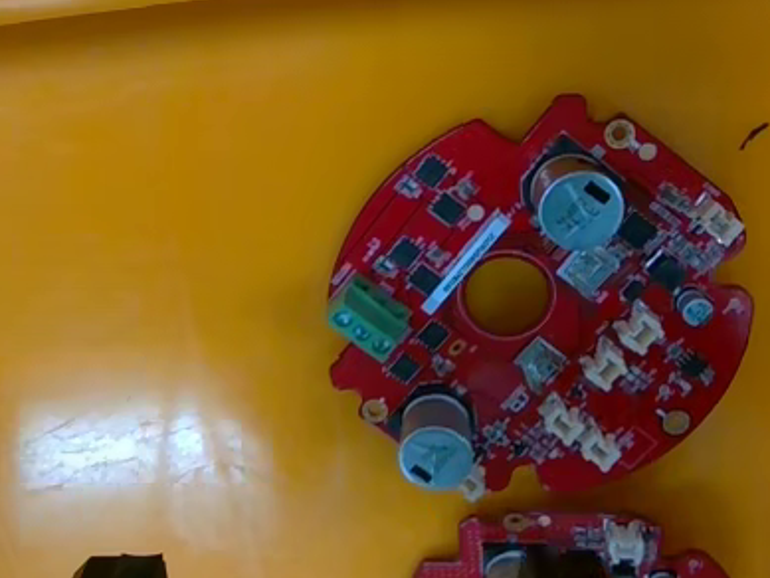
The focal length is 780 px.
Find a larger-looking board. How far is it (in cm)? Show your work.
Pixel: (537, 299)
Endpoints: (377, 427), (703, 179)
Apparent size = √((703 - 377)² + (427 - 179)²) = 410 px
Actual size ≈ 9.2 cm
Distance from the camera = focal length × actual size / apparent size = 780 × 9.2 / 410 = 17.5 cm
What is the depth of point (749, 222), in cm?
17.4
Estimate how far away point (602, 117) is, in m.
0.165
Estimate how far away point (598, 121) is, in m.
0.162
